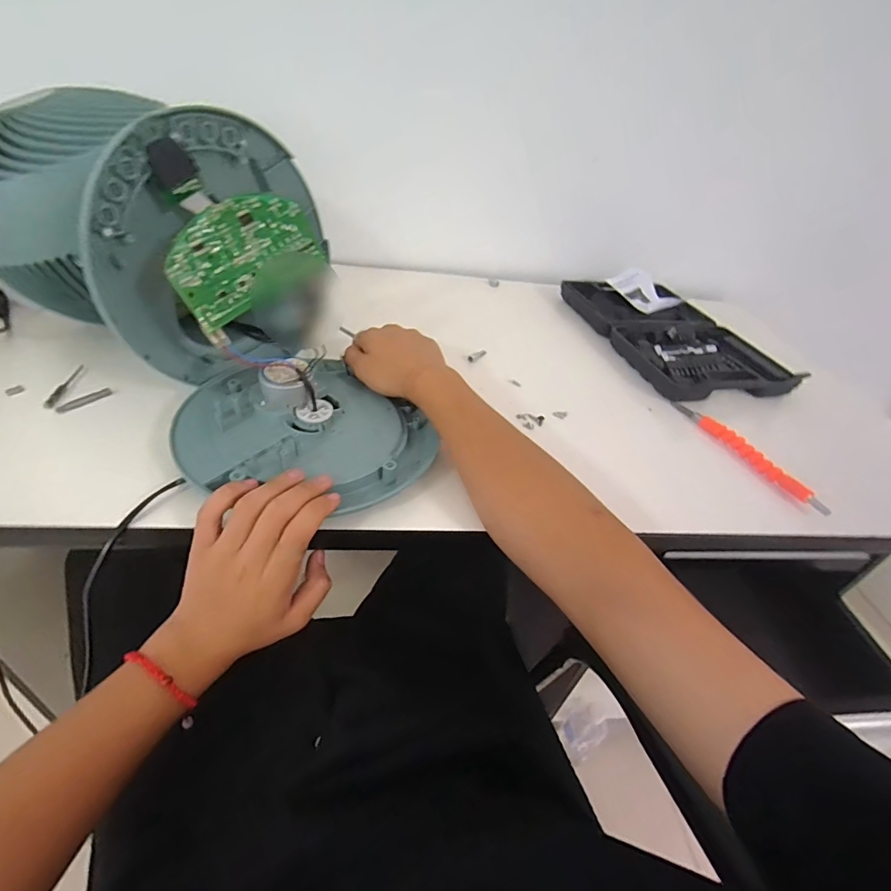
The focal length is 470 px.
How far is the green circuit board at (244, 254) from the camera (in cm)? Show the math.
Edges: (174, 291), (304, 215)
Physical size ~ 13.4 cm
Size in the image = sqrt((304 - 174)**2 + (291 - 215)**2) = 151 px
Depth = focal length * physical size / size in the image = 470 * 13.4 / 151 = 41.7 cm
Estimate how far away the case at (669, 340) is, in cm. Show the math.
Edges: (568, 281), (757, 397)
Physical size ~ 34.5 cm
Size in the image = sqrt((757 - 568)**2 + (397 - 281)**2) = 222 px
Depth = focal length * physical size / size in the image = 470 * 34.5 / 222 = 73.0 cm
